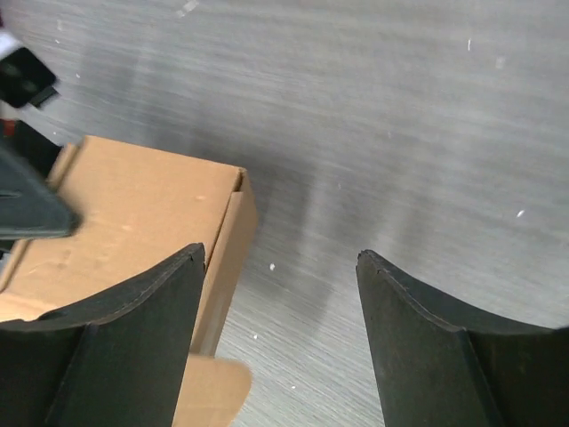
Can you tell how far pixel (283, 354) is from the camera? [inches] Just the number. 11.0
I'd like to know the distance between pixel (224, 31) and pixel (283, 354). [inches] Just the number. 10.7
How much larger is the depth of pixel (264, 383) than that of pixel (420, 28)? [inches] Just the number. 2.5
